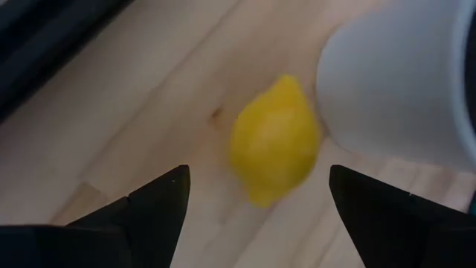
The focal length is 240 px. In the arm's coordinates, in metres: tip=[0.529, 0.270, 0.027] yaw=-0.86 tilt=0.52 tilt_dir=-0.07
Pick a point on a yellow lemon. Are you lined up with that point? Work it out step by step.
Yellow lemon: at (274, 141)
Going straight down, the gripper lands at: (254, 176)
Offset right in the picture ~ 0.009 m
Offset up in the picture ~ 0.016 m
Picture right, in the arm's axes = (cos(yaw), sin(yaw)) = (cos(-0.86), sin(-0.86)) = (0.652, -0.758)
Picture up, in the arm's axes = (-sin(yaw), cos(yaw)) = (0.758, 0.652)
Move = offset right * picture right + offset up * picture up = 0.009 * (0.652, -0.758) + 0.016 * (0.758, 0.652) = (0.018, 0.004) m
Goal = tip + move = (0.529, 0.270) + (0.018, 0.004) = (0.547, 0.274) m
Distance to move = sqrt(0.018**2 + 0.004**2) = 0.018 m
Lined up (within 0.02 m)? 0.018 < 0.02, so yes
